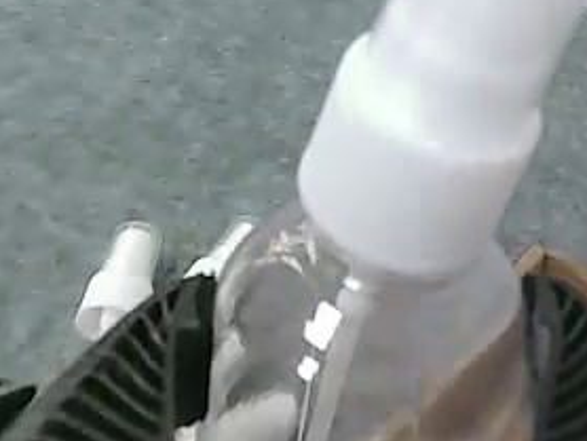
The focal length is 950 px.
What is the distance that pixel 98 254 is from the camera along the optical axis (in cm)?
38.6

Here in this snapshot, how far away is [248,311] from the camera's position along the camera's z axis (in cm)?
11.9

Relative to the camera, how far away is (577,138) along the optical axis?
0.437 meters

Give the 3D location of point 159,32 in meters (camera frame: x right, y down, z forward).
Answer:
(-0.065, -0.092, 0.467)

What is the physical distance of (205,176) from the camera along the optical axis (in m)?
0.413

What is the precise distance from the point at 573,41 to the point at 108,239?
0.839ft

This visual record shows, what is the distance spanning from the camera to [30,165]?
1.354ft

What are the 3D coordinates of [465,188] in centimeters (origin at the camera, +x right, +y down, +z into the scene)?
(1.8, -0.3, 9.6)

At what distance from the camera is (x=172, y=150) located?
42.1 cm

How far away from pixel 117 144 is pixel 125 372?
0.324 m

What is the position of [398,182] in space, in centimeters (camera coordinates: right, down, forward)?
(1.1, -0.4, 9.7)

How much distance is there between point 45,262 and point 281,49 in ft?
0.507

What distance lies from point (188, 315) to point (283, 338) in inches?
0.46

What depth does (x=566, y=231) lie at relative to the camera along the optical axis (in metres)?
0.402

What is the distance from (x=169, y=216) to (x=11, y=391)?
219mm

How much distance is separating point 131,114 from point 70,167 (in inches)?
1.49

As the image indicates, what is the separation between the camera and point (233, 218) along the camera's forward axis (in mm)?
400

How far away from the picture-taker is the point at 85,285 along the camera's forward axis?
0.377m
